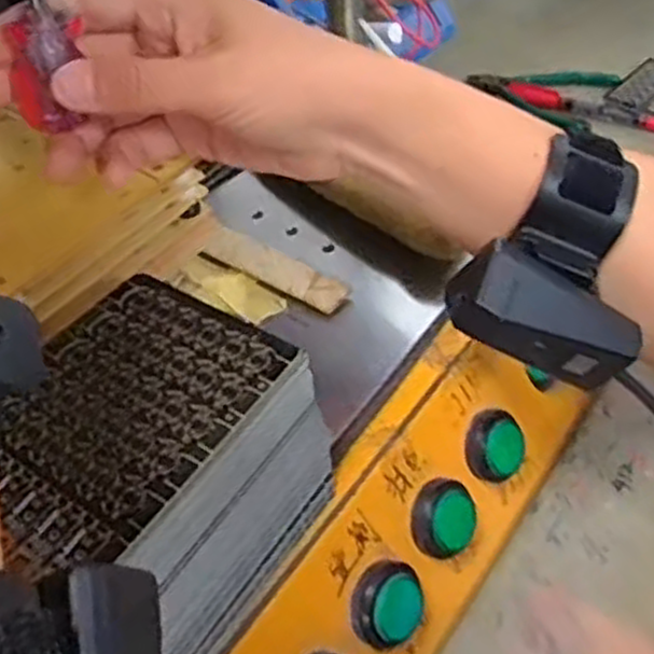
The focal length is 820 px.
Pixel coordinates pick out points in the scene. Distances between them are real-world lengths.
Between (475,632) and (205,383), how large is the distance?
7.70 inches

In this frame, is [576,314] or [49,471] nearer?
[49,471]

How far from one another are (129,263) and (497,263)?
162 millimetres

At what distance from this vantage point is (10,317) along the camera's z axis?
6.32 inches

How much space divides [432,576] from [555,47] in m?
0.509

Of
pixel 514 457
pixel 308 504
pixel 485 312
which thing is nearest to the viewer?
pixel 485 312

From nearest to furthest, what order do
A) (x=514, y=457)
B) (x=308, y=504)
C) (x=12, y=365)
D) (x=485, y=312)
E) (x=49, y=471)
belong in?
(x=12, y=365) → (x=49, y=471) → (x=485, y=312) → (x=308, y=504) → (x=514, y=457)

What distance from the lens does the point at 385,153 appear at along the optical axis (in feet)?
1.002

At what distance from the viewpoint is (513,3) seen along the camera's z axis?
744mm

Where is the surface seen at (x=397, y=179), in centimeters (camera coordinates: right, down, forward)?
(2.7, -5.8, 31.3)

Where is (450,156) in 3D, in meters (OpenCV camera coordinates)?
(0.047, -0.065, 0.305)

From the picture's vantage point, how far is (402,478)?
13.99 inches

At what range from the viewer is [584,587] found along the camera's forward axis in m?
0.392

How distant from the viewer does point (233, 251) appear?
432mm

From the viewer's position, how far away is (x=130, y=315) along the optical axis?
0.971 ft

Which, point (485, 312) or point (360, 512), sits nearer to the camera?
point (485, 312)

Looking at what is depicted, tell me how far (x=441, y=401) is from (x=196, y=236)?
0.161 metres

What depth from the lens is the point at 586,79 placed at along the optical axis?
0.652 m

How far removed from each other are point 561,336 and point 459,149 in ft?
0.259

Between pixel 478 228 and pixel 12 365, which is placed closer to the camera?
pixel 12 365

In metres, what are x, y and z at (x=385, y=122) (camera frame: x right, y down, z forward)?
(0.022, -0.076, 0.296)

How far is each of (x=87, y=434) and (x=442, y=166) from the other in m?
0.157

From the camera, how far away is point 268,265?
0.421 m
